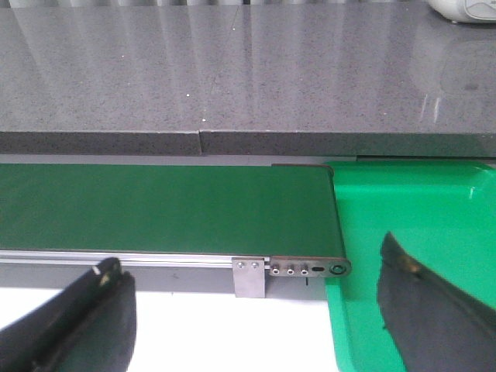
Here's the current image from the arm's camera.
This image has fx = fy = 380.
What forward distance along the approach axis separates the fingertips from the silver rail bracket at <249, 269>? (Unit: centimeters) Round it. Use a full sentence. -> The remaining forward travel before the fingers are even with the silver rail bracket at <249, 269> is 24 cm.
